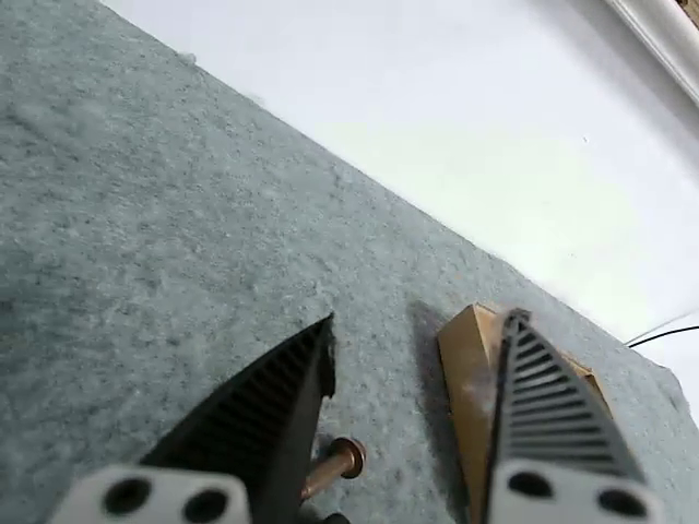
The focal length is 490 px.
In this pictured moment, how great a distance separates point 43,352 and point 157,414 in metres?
0.051

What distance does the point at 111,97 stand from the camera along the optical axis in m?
0.323

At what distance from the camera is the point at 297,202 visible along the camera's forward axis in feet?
1.252

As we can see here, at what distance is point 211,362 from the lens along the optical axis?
24.2cm

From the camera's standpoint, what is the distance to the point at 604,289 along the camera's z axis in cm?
61.9

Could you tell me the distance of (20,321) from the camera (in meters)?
0.198

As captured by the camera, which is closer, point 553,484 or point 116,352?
point 553,484

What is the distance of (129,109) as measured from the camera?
0.326 m

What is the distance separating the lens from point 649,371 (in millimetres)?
670

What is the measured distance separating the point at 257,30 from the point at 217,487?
39.7 centimetres

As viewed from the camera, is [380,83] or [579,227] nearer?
[380,83]

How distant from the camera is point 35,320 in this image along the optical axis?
0.202 meters

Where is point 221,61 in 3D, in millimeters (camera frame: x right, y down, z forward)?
(-107, -170, 415)

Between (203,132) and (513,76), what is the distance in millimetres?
268

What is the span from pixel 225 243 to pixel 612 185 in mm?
413

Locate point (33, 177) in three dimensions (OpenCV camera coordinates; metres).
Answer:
(-0.157, -0.043, 0.246)

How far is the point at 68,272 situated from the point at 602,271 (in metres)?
0.571

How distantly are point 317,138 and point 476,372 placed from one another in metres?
0.262

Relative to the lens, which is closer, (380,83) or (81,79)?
(81,79)

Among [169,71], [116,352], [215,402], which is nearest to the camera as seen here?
[215,402]

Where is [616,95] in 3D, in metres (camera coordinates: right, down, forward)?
(0.242, -0.153, 0.447)

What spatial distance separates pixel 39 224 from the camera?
0.759ft

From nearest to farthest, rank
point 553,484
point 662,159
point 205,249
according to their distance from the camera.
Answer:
1. point 553,484
2. point 205,249
3. point 662,159
